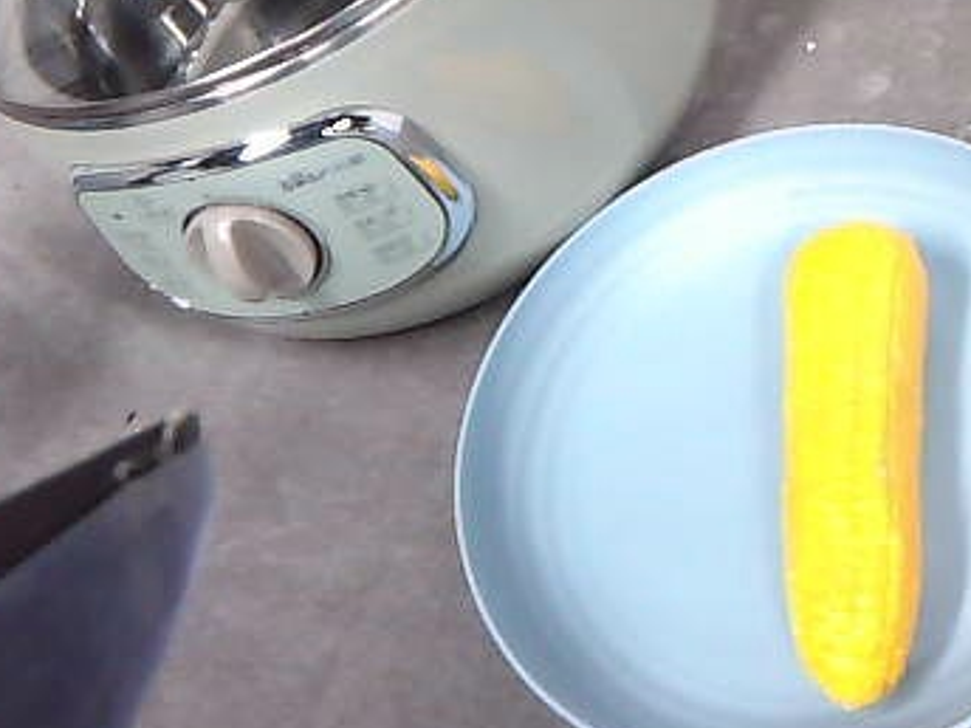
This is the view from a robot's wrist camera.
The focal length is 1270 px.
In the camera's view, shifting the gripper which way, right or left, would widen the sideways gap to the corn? left
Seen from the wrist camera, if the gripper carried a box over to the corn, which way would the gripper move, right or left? right
